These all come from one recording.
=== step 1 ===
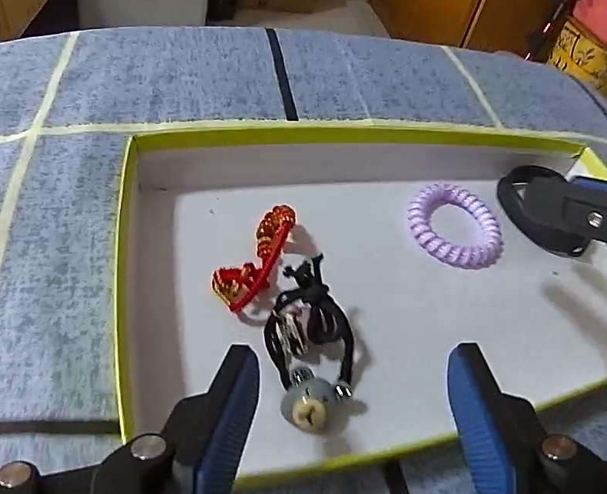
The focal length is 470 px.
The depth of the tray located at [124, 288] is 16.3 centimetres.
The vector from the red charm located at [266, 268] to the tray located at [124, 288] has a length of 5.7 centimetres.
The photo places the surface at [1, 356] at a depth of 15.8 centimetres.
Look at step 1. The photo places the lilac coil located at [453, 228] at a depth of 24.0 centimetres.
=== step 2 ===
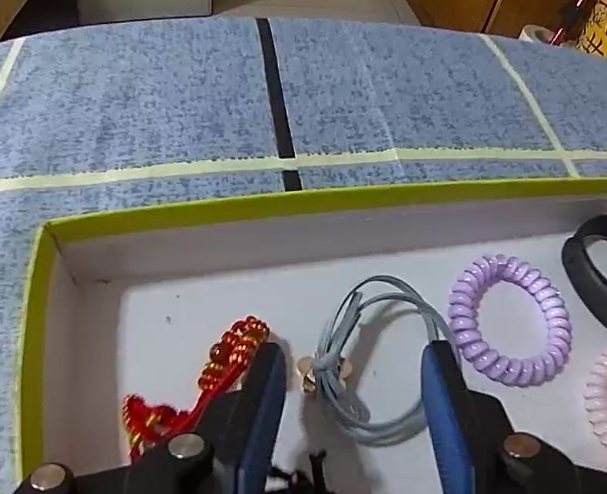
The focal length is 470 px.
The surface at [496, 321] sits 16.6 centimetres from the camera.
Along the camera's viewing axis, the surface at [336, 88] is 23.4 centimetres out.
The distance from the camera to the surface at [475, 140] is 22.6 centimetres.
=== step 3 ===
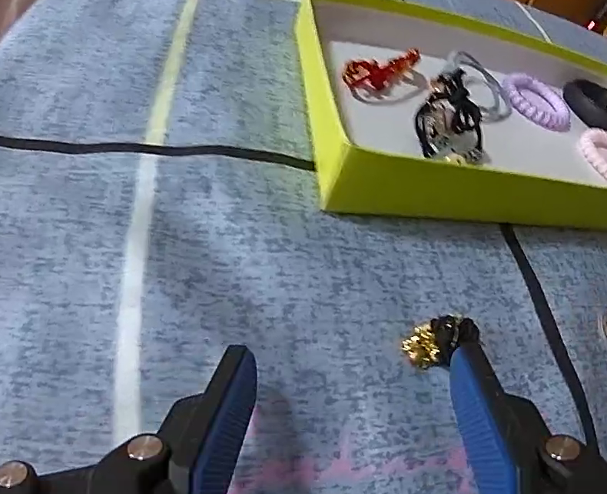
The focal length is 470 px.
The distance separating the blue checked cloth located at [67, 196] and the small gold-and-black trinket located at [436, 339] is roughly 14.1 centimetres.
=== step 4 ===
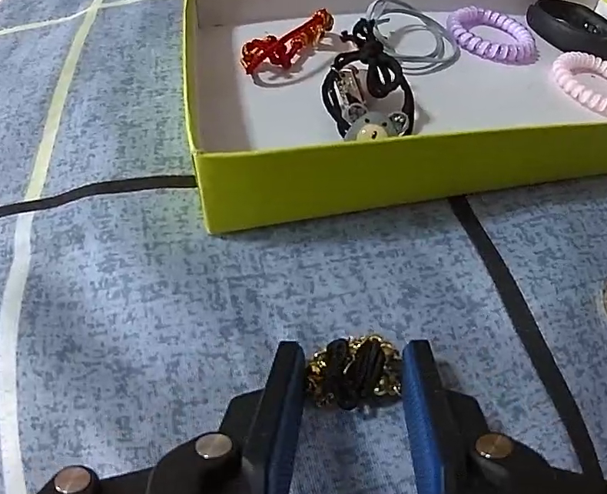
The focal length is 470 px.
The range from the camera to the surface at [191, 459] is 7.6 centimetres.
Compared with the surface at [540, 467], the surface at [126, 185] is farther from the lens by 9.5 centimetres.
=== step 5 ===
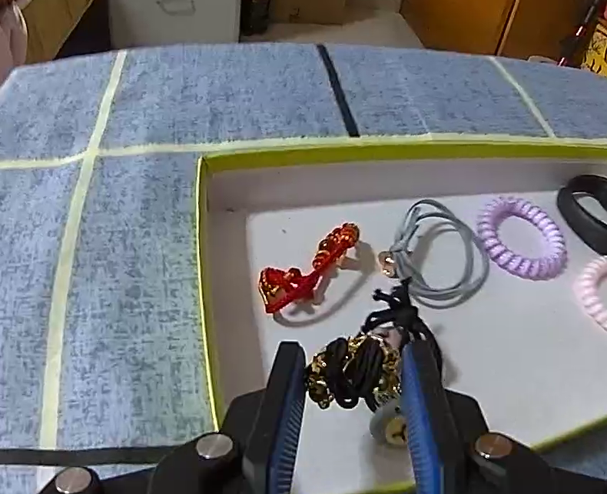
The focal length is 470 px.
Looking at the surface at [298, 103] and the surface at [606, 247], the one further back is the surface at [298, 103].
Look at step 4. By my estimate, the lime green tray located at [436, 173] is 14.6 centimetres from the camera.
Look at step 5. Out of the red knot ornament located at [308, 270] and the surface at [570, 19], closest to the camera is the red knot ornament located at [308, 270].
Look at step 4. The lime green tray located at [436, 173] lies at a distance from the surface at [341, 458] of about 9.1 centimetres.
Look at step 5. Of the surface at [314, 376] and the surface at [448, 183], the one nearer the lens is the surface at [314, 376].
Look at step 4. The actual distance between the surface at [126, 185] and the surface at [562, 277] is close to 15.5 centimetres.
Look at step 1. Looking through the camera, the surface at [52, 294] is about 18.0 centimetres away.
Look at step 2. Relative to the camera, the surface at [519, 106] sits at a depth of 25.0 centimetres.
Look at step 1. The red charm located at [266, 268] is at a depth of 18.8 centimetres.
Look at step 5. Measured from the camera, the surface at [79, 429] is 15.3 centimetres away.
